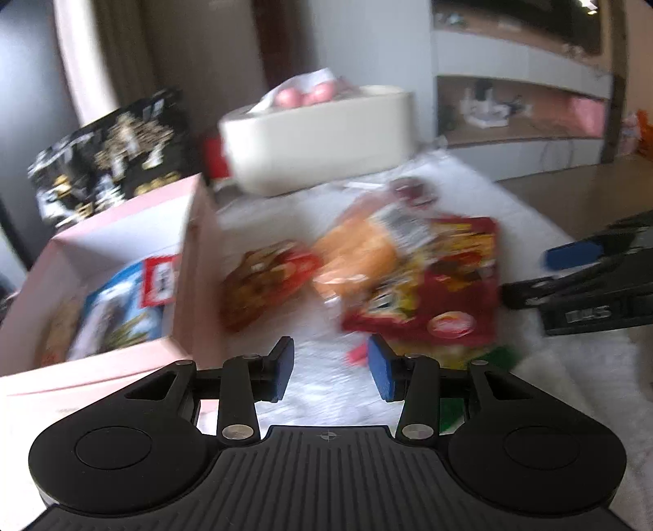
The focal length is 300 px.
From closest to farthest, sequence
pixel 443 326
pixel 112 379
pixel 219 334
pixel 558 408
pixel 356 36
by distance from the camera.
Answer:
pixel 558 408, pixel 112 379, pixel 443 326, pixel 219 334, pixel 356 36

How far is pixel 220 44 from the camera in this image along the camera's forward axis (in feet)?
2.062

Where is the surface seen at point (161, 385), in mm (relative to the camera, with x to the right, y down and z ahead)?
(-50, 35, 78)

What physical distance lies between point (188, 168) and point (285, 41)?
1.032 meters

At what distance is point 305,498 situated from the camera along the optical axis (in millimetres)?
42

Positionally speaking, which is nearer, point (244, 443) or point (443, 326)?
point (244, 443)

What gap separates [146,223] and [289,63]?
1084mm

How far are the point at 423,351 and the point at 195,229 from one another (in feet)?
0.565

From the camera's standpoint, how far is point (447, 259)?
7.83 inches

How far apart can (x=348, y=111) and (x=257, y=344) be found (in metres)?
0.254

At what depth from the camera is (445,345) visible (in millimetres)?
160

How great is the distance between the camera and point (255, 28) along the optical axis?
0.659 m

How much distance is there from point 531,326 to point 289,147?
11.15 inches

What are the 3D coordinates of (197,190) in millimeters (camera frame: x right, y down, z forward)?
(-110, -67, 238)

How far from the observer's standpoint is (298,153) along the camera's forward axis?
31.7 cm

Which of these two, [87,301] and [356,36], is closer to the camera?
[87,301]

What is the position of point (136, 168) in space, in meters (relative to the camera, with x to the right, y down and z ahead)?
(-0.221, -0.116, 0.289)

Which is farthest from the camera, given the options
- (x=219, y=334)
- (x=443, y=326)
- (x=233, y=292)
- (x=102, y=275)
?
(x=102, y=275)

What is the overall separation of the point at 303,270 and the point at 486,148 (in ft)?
4.577

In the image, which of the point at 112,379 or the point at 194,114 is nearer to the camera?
the point at 112,379

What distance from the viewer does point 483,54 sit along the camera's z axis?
0.920 m

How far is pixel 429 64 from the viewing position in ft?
3.008

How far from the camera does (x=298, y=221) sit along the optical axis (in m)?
0.298
